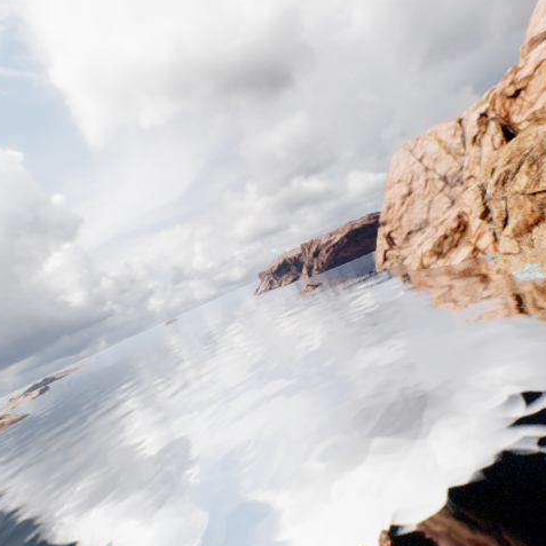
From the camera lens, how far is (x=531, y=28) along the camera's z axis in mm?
78055

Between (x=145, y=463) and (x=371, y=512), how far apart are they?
26393 millimetres

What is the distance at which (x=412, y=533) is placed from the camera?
15.2 meters

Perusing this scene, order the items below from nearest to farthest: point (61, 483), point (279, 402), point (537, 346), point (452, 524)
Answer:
point (452, 524), point (537, 346), point (279, 402), point (61, 483)

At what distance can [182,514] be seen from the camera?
23.8 meters

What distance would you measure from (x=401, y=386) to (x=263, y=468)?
1248cm

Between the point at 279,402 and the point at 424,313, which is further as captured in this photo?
the point at 424,313

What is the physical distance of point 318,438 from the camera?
85.7 ft

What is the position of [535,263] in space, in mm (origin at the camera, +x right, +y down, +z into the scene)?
(30010, -831, 42934)

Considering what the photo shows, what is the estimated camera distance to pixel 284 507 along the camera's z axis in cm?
2021

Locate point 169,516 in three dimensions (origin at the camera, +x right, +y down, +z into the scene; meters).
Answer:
(-7.18, 17.05, 24.11)

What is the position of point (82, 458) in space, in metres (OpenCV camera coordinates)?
(-25.02, 24.53, 45.86)

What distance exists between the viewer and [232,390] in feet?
153

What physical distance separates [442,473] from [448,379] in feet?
33.3

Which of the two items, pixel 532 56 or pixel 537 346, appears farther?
pixel 532 56

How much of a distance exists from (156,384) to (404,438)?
63.7m

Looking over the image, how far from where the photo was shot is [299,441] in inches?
1063

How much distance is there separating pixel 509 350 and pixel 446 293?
22520mm

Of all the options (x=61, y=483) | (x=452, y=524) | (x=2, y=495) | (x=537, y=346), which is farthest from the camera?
(x=2, y=495)

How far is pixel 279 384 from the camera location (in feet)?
137

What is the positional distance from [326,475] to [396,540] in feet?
22.0

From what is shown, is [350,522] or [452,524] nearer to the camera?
[452,524]

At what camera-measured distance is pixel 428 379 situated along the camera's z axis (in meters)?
28.1
